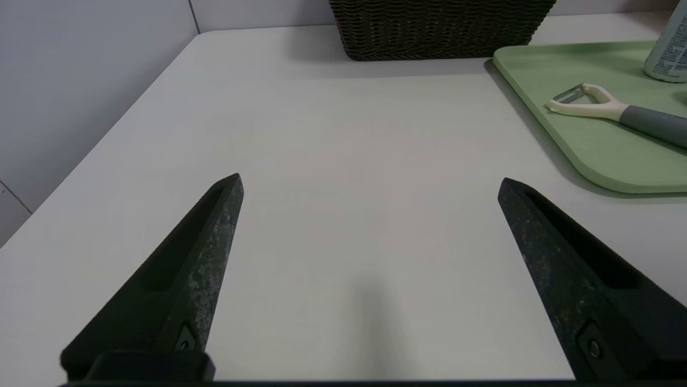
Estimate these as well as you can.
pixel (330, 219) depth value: 24.8 cm.
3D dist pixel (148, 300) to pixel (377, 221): 18.5 cm.
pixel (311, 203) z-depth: 26.1 cm.
